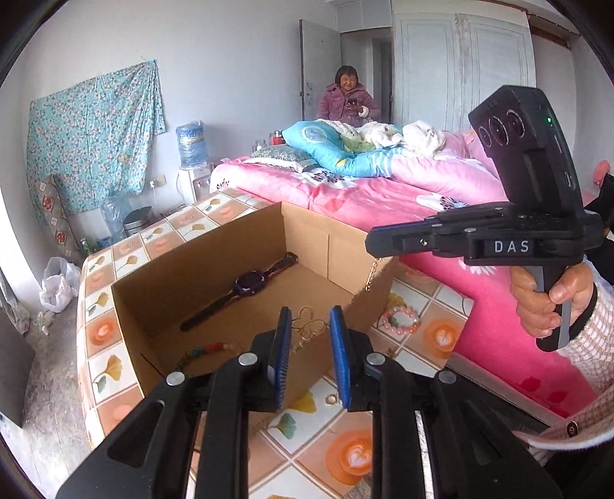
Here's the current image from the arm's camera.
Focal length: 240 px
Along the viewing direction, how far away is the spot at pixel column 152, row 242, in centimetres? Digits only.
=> 52.7
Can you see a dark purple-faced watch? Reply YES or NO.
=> YES
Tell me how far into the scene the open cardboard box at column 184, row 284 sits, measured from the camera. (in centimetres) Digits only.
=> 31.3
